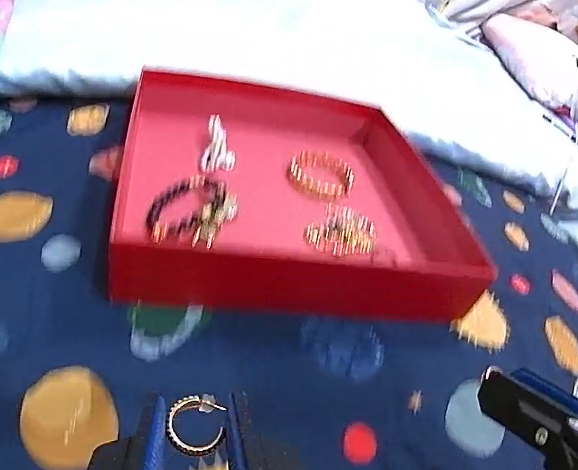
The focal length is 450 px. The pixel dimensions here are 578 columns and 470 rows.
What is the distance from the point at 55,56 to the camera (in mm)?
382

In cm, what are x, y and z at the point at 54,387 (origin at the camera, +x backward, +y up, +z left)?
(-18.4, -7.1, 10.9)

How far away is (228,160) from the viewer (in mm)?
369

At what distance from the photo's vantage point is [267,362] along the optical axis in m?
0.234

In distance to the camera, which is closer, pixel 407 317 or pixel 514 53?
pixel 407 317

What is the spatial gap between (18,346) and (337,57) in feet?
1.789

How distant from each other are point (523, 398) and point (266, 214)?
0.746ft

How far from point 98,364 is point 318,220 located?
20.3 cm

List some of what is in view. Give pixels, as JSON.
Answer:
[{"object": "gold hoop", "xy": [195, 426]}]

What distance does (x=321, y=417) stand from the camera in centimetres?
22.2

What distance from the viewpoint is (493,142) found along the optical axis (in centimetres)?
55.8

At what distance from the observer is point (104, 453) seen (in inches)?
3.14

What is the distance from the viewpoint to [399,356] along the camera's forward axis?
0.266 m

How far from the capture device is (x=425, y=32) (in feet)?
3.382

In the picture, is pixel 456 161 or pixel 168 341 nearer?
pixel 168 341

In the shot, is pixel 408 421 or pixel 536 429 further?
pixel 408 421

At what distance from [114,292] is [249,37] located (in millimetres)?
439

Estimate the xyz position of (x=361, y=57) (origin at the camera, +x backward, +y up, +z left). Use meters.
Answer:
(-0.640, 0.265, -0.117)
